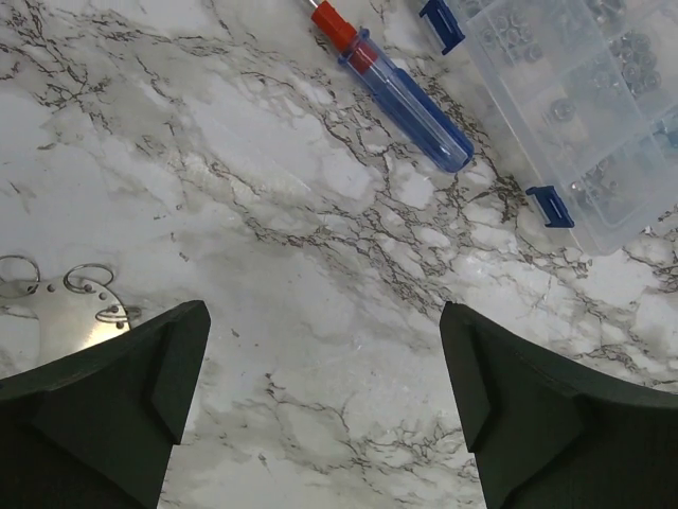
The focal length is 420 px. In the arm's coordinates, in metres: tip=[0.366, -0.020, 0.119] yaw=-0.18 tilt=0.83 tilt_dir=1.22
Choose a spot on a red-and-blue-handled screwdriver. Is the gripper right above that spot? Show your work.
Red-and-blue-handled screwdriver: pixel (394, 87)
Going straight down, the gripper lands at: (299, 280)
Gap right in the picture ≈ 0.052 m
Gap up in the picture ≈ 0.110 m
Picture right, in the arm's axes = (cos(yaw), sin(yaw)) = (cos(-0.18), sin(-0.18)) = (0.984, -0.179)
Picture up, in the arm's axes = (-sin(yaw), cos(yaw)) = (0.179, 0.984)
Move = gap right × picture right + gap up × picture up = 0.052 × (0.984, -0.179) + 0.110 × (0.179, 0.984) = (0.071, 0.099) m
Goal = tip + move = (0.366, -0.020) + (0.071, 0.099) = (0.437, 0.079) m
Distance to move = √(0.071² + 0.099²) = 0.122 m
Lined up (within 0.02 m)? 0.122 ≥ 0.02, so no
